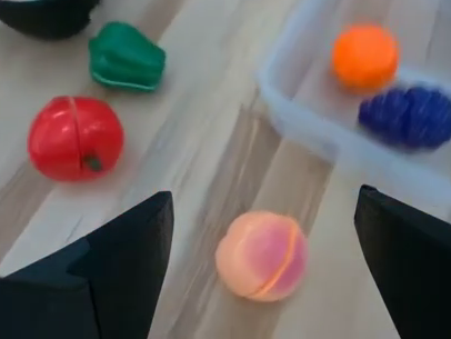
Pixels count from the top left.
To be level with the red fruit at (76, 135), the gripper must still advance 10.8 cm.
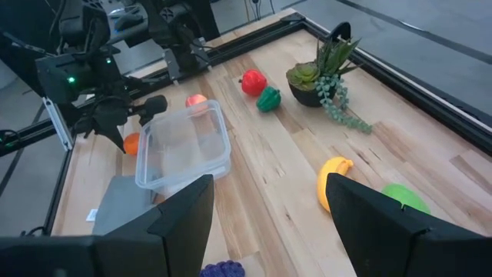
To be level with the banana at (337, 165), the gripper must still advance 24.7 cm.
